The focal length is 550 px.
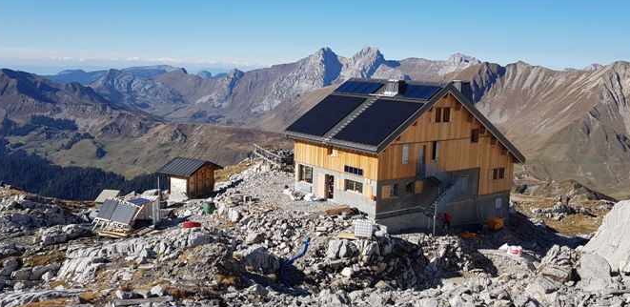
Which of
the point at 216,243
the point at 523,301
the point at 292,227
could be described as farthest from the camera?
the point at 292,227

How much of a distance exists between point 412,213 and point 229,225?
12.7m

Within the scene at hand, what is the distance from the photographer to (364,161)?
37387mm

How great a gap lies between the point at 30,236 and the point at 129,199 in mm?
7022

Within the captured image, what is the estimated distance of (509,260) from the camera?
3407cm

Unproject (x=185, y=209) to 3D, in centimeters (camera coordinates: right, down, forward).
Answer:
(-985, 424, 4175)

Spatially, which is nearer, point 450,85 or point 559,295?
point 559,295

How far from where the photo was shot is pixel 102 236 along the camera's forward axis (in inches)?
1385

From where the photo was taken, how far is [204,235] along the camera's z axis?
28768 mm

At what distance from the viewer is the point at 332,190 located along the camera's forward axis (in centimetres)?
4090

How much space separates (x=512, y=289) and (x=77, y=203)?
40.6 m

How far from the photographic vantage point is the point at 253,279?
2460 cm

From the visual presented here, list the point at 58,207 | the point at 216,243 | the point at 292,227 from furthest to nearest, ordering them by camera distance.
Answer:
the point at 58,207 → the point at 292,227 → the point at 216,243

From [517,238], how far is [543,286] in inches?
945

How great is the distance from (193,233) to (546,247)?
95.4 feet

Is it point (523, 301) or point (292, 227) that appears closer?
point (523, 301)

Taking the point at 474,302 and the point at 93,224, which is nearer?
the point at 474,302

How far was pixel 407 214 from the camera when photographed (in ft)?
126

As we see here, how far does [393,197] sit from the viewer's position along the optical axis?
37.7 meters

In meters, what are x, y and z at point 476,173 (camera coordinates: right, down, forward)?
(12.45, 1.58, 42.71)

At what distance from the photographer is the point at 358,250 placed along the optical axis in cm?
3000

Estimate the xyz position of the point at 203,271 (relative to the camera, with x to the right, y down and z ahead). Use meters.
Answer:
(-4.85, 5.12, 23.91)

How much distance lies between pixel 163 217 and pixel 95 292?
18648mm
